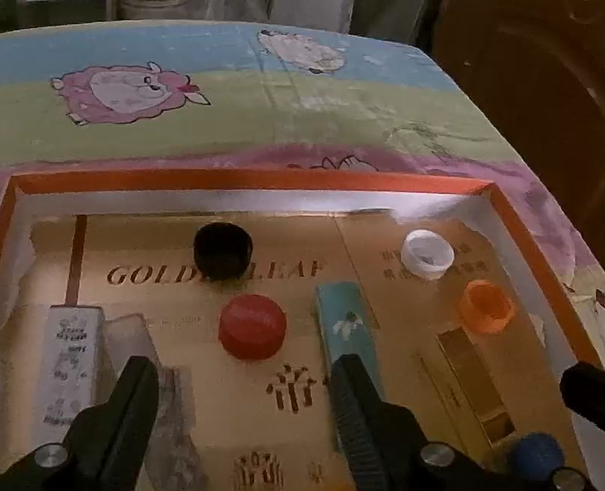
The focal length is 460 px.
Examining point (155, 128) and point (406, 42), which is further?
point (406, 42)

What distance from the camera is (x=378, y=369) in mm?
209

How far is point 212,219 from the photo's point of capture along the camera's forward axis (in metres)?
0.253

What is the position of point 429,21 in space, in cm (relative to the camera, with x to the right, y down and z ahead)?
(34.8, -58.4, 107.6)

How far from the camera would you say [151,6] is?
4.700 feet

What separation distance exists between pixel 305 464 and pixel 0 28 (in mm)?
1836

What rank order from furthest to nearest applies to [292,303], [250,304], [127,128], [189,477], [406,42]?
[406,42], [127,128], [292,303], [250,304], [189,477]

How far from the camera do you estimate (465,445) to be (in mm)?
189

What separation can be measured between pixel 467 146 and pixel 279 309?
0.278 metres

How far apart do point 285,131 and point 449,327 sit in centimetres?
18.6

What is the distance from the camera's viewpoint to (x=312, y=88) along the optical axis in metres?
0.399

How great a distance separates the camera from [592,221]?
598 mm

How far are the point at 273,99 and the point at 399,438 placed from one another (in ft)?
1.070

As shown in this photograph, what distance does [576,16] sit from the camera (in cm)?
58.4

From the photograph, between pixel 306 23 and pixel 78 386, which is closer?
pixel 78 386

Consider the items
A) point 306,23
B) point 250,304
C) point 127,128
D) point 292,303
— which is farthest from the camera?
point 306,23

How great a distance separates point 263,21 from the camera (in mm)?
1215

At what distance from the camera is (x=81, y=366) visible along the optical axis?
6.44 inches

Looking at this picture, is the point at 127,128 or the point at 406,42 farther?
the point at 406,42

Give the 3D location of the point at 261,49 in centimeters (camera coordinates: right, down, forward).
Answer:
(-3.8, -20.1, 44.0)

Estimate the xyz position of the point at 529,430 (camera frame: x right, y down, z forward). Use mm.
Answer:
(119, 93, 203)

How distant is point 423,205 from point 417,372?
117 mm

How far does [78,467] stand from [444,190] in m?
0.264
